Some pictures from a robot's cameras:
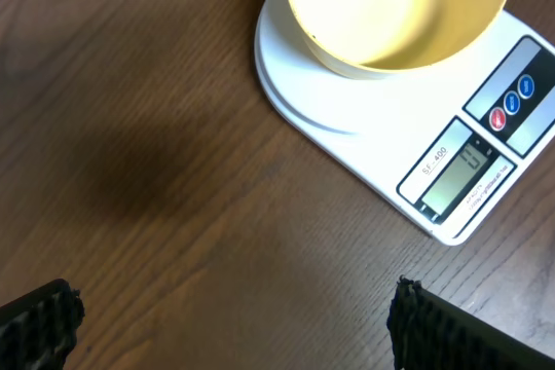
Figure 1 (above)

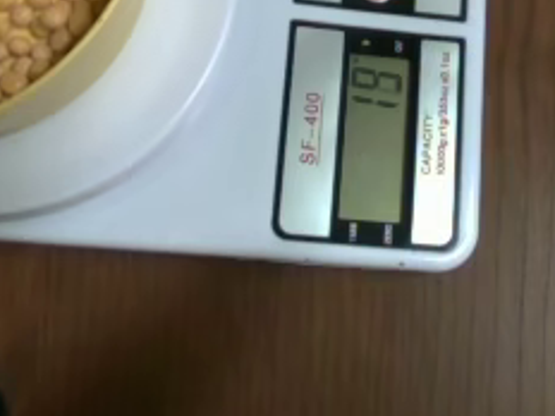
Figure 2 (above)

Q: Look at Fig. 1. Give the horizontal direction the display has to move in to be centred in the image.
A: left
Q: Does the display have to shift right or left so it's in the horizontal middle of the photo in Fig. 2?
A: left
